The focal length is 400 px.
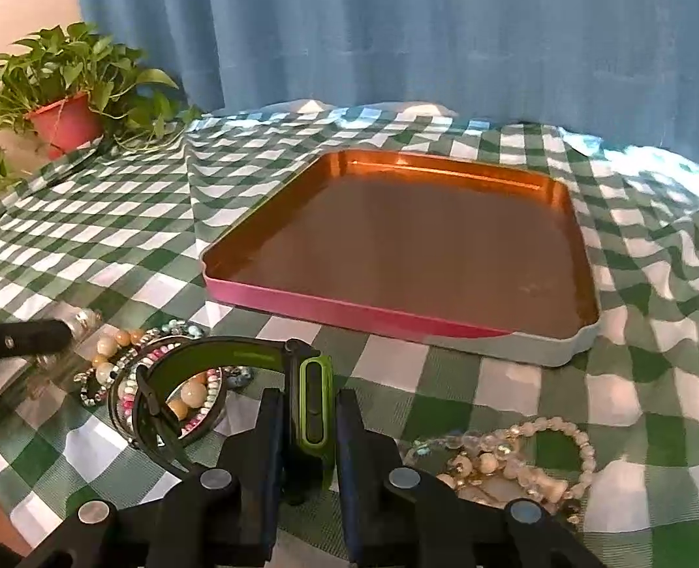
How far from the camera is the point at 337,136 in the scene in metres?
0.54

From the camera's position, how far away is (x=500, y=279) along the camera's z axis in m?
0.25

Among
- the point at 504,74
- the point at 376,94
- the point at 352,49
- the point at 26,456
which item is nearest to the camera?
the point at 26,456

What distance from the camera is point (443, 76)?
534 millimetres

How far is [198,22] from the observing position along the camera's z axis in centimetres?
57.9

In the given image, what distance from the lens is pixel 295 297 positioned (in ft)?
0.72

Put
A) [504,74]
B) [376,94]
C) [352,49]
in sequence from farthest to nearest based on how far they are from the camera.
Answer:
[376,94], [352,49], [504,74]

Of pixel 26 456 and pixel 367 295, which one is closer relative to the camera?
pixel 26 456

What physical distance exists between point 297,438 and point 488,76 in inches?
20.95

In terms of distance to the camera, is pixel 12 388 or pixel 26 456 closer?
pixel 26 456

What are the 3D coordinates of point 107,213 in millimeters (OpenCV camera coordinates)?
(-274, -83, 394)

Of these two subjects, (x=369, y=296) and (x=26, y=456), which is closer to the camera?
(x=26, y=456)

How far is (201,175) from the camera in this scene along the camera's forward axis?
434 mm

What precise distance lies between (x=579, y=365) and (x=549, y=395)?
2.8 cm

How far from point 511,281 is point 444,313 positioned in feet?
0.19

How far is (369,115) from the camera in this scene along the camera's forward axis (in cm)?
61.6

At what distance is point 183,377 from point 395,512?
9.6 centimetres

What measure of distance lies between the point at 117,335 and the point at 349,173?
0.960 ft

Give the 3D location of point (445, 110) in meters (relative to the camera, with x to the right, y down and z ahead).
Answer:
(0.155, -0.270, 0.576)

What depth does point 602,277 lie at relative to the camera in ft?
0.79

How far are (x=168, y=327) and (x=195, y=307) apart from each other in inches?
0.95

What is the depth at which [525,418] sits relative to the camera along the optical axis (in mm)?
159

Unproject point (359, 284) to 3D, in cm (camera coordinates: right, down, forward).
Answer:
(0.6, 0.0, 25.3)
